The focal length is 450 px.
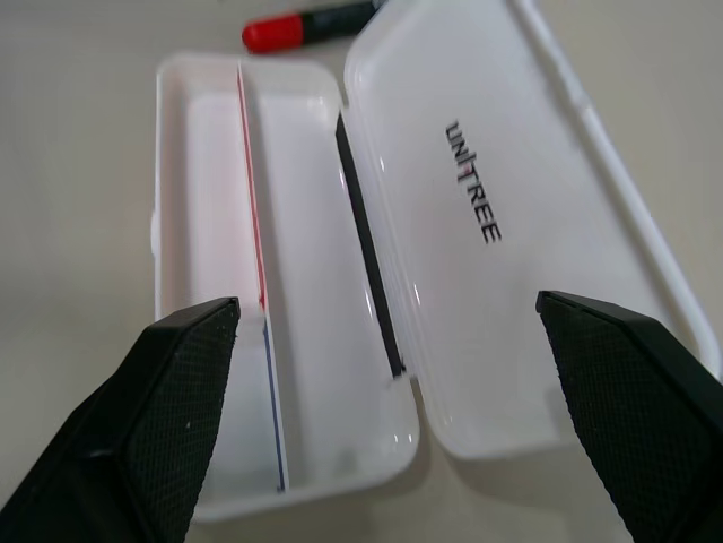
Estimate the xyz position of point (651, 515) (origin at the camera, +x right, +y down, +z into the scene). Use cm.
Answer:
(4.4, 3.6, 6.5)

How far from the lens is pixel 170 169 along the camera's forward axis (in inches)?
6.66

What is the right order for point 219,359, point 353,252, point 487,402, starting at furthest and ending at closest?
point 353,252, point 487,402, point 219,359

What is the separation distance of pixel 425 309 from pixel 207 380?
8.3cm

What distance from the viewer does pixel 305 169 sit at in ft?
0.620

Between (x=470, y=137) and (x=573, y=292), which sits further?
(x=470, y=137)

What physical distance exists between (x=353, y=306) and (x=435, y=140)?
65 millimetres

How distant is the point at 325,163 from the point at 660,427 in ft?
0.514

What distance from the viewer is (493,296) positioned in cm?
12.9

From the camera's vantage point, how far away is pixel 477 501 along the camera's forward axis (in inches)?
5.47

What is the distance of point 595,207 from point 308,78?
14.1 cm

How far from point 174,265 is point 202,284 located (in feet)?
0.039

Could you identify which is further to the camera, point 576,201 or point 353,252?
point 353,252

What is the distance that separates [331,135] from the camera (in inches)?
7.86

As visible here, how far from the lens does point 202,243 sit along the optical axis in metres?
0.164

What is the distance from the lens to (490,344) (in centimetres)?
12.6

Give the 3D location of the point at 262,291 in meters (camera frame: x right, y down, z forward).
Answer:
(-0.032, 0.006, 0.152)

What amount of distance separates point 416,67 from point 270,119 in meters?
0.069

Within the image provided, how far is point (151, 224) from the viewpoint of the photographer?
16.8cm

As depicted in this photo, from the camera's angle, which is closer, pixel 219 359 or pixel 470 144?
pixel 219 359

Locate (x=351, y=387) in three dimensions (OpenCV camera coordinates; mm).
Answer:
(-1, 38, 148)

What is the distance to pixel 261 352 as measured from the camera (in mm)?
145

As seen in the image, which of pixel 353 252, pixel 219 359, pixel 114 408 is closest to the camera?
pixel 114 408
